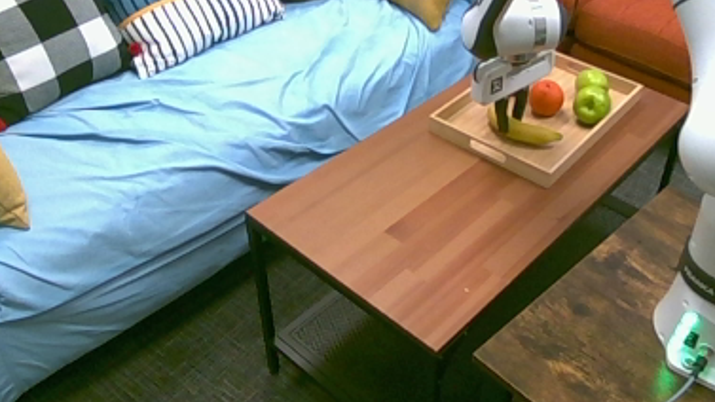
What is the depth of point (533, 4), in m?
1.275
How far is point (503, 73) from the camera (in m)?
1.413
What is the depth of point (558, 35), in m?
1.279
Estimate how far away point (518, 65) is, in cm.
141.7
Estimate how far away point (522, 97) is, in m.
1.494
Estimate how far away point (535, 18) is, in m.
1.264
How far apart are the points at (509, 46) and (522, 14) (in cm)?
5.8
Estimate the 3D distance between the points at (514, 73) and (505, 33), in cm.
20.4
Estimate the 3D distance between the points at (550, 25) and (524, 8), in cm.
5.3
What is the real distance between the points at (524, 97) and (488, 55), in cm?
26.1
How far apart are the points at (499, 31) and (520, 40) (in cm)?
4.9
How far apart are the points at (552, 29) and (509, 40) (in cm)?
8.0
